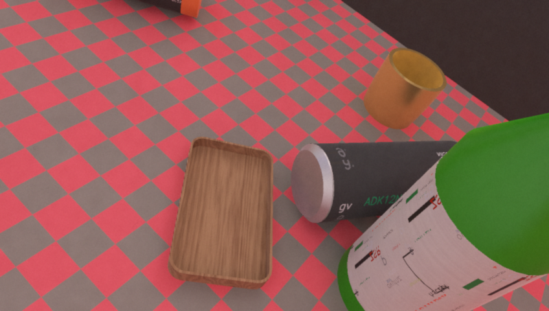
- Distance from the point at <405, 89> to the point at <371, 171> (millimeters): 118
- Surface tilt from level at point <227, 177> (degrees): 0
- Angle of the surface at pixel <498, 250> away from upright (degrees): 0
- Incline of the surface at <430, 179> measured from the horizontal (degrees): 90
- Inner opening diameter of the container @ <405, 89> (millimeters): 50
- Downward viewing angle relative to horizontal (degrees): 47
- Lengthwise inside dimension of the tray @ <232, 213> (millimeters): 98
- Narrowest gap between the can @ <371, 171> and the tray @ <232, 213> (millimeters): 13
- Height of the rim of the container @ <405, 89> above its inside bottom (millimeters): 50
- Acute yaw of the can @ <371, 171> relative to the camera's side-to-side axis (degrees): 16
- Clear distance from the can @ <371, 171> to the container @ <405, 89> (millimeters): 41
